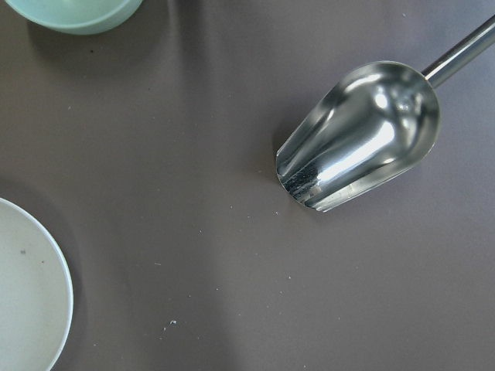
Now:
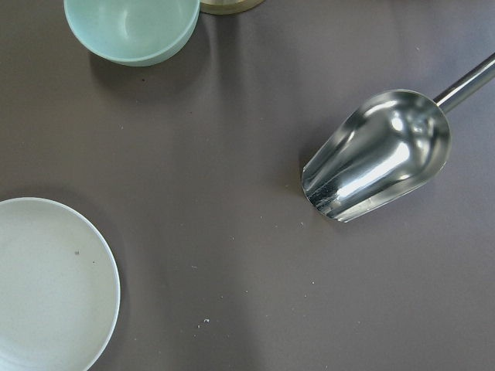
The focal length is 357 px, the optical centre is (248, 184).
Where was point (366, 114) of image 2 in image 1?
[346, 90]
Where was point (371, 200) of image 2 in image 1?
[352, 187]
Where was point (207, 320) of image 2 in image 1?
[174, 321]
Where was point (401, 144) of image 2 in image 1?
[385, 124]
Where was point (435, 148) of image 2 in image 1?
[422, 127]
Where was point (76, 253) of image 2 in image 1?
[22, 252]
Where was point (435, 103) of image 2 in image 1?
[424, 77]
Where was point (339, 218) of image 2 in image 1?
[317, 207]
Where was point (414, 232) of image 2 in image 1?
[399, 220]
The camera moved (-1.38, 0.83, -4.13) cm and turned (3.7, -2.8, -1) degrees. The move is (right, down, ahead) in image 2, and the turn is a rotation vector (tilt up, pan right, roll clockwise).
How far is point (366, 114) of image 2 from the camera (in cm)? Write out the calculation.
Same point in image 1: (346, 90)
Lens distortion: small
Without the rotation = (346, 90) rotated by (-3.7, 2.8, 1) degrees = (365, 115)
Parallax in x = 365 - 366 = -1 px, too small to triangulate
Depth by eye ~ 35.1 cm
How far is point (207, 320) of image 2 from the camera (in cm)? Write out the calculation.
Same point in image 1: (174, 321)
Lens distortion: small
Without the rotation = (174, 321) rotated by (-3.7, 2.8, 1) degrees = (188, 346)
Parallax in y = 346 - 320 = 26 px
Pixels from centre = 346 - 184 = 162 px
Depth = (focal length * move down - pixels from centre * move ahead) / parallax = (357 * 0.83 - 162 * (-4.13)) / 26 = (296.31 - (-669.06)) / 26 = 965.37 / 26 = 37.1 cm
